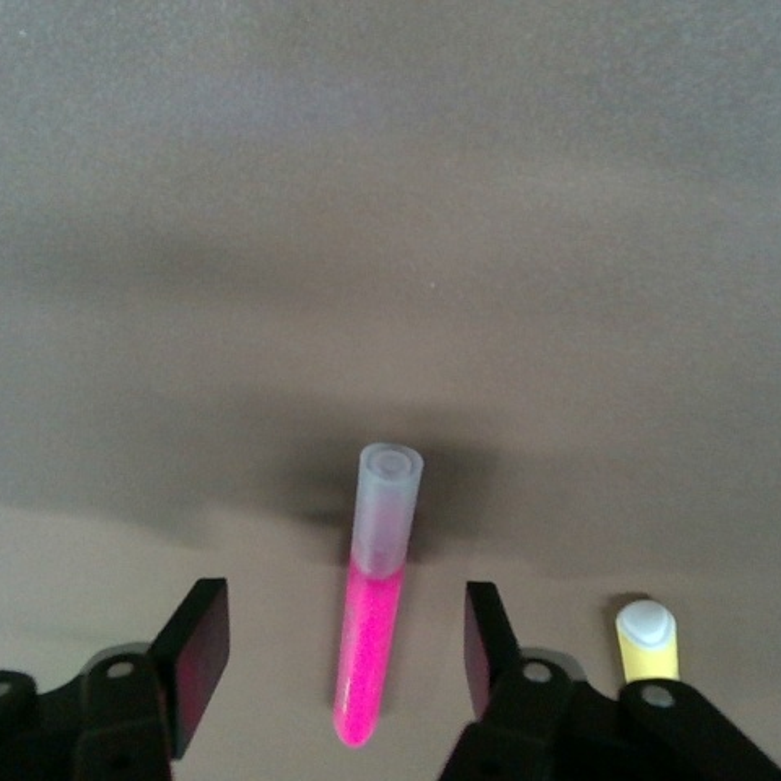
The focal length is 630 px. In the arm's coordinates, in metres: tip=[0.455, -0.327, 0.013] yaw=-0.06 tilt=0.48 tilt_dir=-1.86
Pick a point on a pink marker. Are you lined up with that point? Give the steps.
Pink marker: pixel (366, 651)
Where the gripper would land: (352, 590)
Offset right in the image ≈ 0.004 m
Offset up in the image ≈ -0.029 m
Image right, in the arm's axes = (cos(yaw), sin(yaw)) = (cos(-0.06), sin(-0.06)) = (0.998, -0.060)
Image up, in the arm's axes = (-sin(yaw), cos(yaw)) = (0.060, 0.998)
Move = offset right × image right + offset up × image up = 0.004 × (0.998, -0.060) + (-0.029) × (0.060, 0.998) = (0.002, -0.029) m
Target = tip + move = (0.455, -0.327) + (0.002, -0.029) = (0.457, -0.356) m
Distance to move = √(0.002² + (-0.029)²) = 0.029 m
Lined up (within 0.02 m)? 0.029 ≥ 0.02, so no
